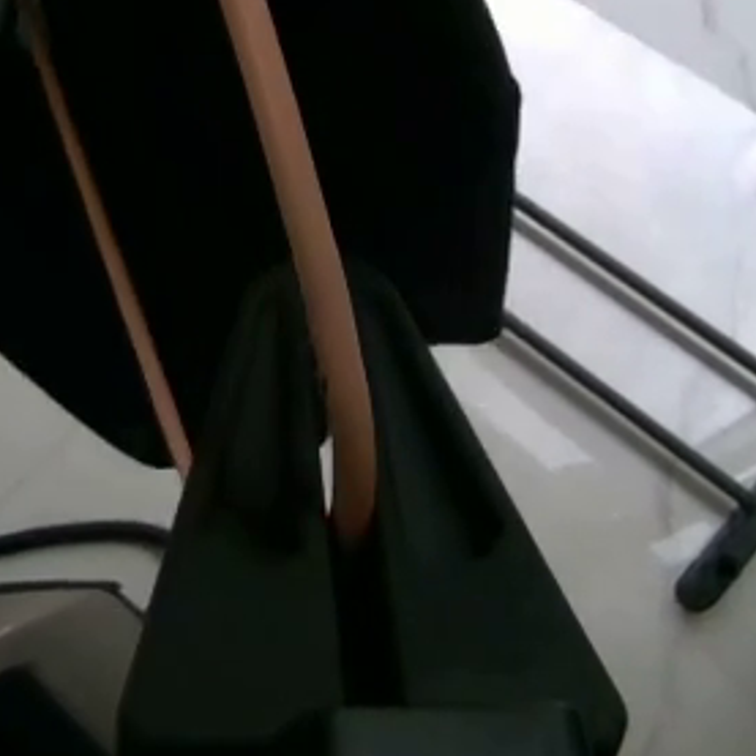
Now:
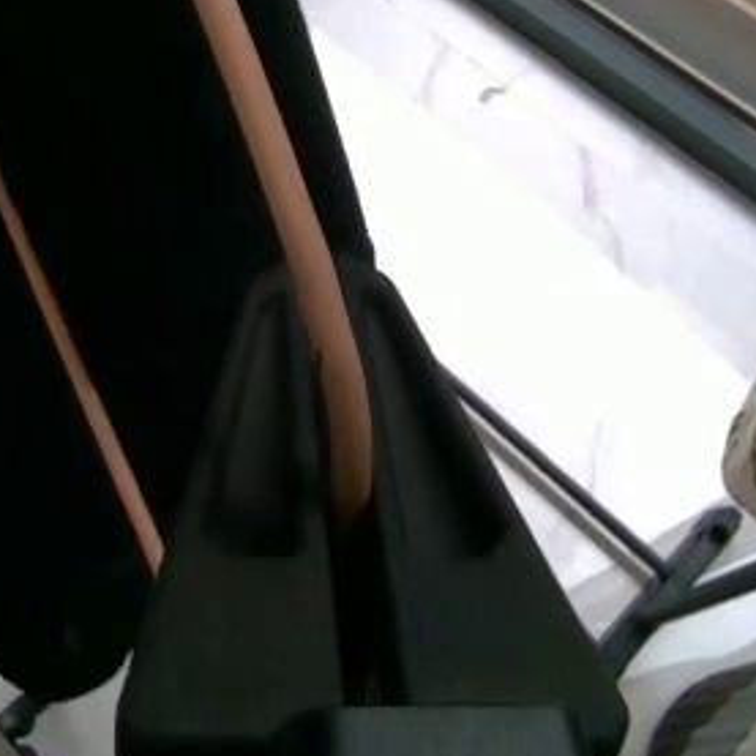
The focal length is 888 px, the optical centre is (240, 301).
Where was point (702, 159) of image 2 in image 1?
out of view
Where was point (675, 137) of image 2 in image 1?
out of view
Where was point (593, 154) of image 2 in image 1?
out of view
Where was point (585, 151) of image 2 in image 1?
out of view
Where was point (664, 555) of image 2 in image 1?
out of view
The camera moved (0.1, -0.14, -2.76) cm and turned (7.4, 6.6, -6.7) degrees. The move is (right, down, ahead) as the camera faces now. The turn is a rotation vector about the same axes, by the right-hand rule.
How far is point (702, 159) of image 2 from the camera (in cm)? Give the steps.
Same point in image 1: out of view, so can't triangulate
Estimated depth ≈ 129.7 cm
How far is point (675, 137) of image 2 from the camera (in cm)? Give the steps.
Same point in image 1: out of view, so can't triangulate
Estimated depth ≈ 131.1 cm
